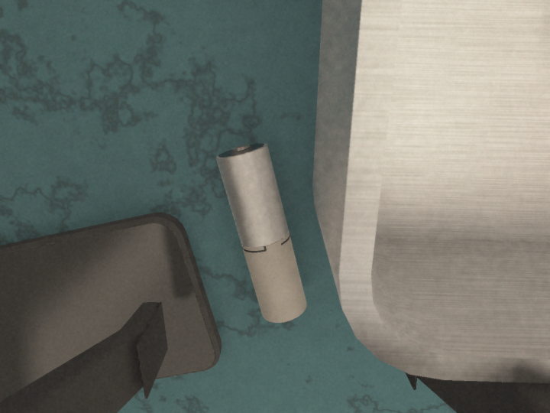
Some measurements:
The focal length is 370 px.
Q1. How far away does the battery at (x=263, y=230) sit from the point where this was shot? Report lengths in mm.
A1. Somewhere near 125 mm.

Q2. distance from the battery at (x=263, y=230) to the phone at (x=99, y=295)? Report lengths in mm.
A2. 74 mm

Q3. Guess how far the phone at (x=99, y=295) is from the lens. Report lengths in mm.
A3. 146 mm from the camera.

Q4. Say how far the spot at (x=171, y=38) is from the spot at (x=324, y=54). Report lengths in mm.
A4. It comes to 53 mm.

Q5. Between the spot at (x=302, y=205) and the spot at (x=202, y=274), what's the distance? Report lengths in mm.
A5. Around 50 mm.

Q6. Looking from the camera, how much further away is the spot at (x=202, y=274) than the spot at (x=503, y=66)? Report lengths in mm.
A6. 30 mm farther.

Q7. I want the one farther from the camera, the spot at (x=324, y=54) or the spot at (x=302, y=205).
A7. That's the spot at (x=302, y=205).

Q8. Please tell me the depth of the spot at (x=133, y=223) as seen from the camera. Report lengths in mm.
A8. The depth is 137 mm.

